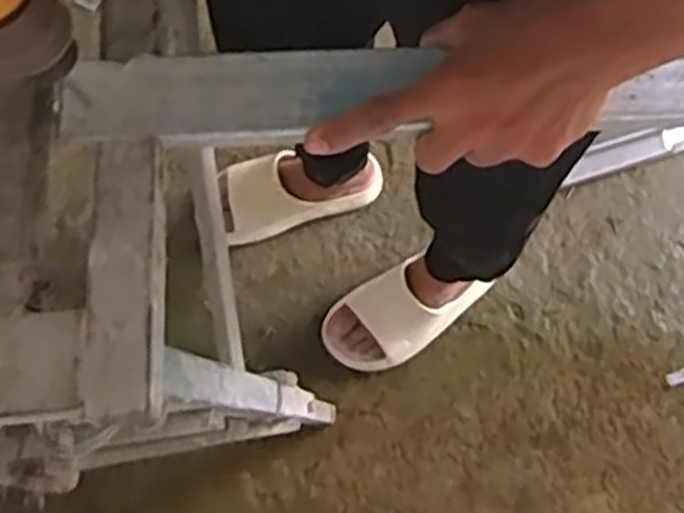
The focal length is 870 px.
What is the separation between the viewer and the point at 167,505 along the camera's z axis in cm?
116.4

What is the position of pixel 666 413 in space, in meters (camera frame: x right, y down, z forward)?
(0.451, 0.217, 1.173)

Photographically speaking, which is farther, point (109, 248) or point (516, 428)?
point (516, 428)

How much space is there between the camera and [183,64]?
46.9 centimetres

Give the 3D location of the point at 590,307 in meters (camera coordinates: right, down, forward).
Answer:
(0.358, 0.073, 1.219)

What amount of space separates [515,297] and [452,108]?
849mm

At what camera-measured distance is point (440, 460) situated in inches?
46.28

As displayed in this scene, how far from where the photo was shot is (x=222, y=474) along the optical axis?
1.180m

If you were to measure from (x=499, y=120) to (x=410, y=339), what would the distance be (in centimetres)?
78.3

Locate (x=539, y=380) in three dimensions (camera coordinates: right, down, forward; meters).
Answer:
(0.276, 0.171, 1.192)

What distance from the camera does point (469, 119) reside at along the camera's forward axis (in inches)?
16.43

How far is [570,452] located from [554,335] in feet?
0.527

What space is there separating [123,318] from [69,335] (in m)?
0.025

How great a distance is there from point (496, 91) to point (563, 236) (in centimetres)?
89.0

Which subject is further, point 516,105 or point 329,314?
point 329,314

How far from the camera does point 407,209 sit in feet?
4.190

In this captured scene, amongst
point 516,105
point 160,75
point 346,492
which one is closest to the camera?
point 516,105

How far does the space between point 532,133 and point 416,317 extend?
75.4 centimetres

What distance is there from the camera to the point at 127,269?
436 millimetres

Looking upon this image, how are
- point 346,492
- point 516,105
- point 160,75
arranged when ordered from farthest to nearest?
point 346,492
point 160,75
point 516,105

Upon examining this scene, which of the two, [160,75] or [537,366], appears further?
[537,366]

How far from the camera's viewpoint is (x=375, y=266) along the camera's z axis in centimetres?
124.5

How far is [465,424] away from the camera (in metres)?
1.187
